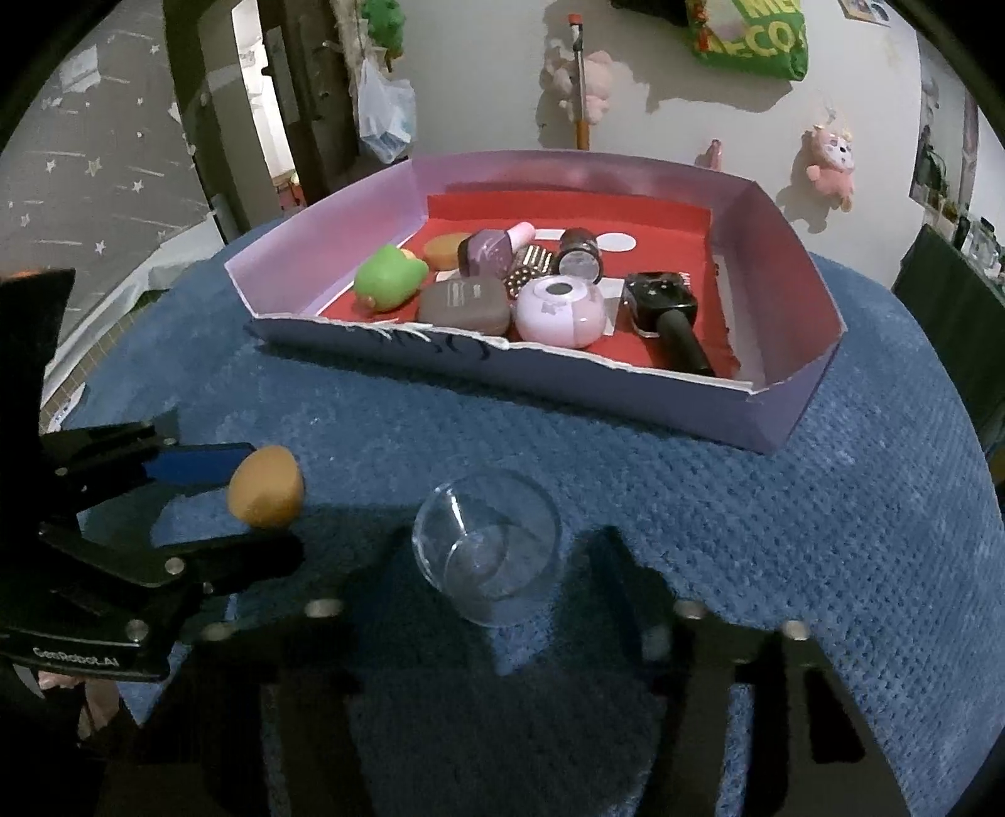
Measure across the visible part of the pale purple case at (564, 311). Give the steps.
Real size ≈ 4.5 cm
Endpoints: (514, 304), (606, 318)
Apparent size = √((606 − 514)² + (318 − 304)²) = 93 px
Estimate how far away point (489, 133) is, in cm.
99.4
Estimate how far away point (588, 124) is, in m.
0.779
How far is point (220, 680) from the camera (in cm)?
4.9
